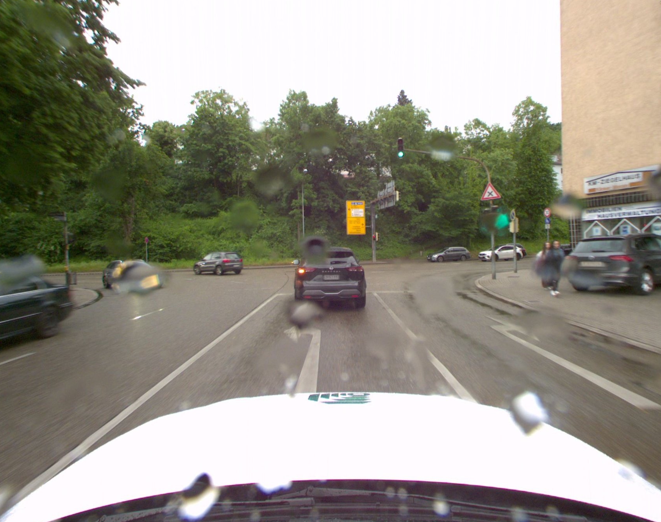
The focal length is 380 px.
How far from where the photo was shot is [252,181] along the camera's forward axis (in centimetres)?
4917

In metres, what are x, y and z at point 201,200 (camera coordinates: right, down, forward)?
(-17.97, -8.41, 52.56)

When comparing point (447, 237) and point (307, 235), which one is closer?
point (447, 237)

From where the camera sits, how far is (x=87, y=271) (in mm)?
37192

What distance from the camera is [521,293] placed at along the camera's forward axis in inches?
453

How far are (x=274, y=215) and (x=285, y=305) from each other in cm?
3755

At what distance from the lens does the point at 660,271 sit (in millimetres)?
10060

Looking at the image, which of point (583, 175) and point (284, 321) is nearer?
point (284, 321)

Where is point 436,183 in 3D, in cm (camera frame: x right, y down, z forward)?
(1424, -1026, 5036)

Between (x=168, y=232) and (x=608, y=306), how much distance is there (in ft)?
131

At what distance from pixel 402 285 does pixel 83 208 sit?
40.8 meters

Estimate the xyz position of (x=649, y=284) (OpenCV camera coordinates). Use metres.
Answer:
(8.44, 0.61, 10.01)

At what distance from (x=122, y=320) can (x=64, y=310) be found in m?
1.61

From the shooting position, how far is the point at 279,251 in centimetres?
4255

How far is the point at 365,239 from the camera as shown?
152ft

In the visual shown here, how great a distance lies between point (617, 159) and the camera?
13.9 meters

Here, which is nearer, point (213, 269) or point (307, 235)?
point (213, 269)

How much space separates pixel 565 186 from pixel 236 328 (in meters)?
15.2

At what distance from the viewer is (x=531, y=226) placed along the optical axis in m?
50.6

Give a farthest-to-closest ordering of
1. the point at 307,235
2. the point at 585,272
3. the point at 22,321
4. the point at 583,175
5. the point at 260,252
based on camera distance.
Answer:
the point at 307,235 → the point at 260,252 → the point at 583,175 → the point at 585,272 → the point at 22,321

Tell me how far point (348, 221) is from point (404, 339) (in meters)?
33.6

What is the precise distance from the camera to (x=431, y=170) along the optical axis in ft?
172

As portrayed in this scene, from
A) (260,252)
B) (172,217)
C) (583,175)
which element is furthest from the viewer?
(172,217)
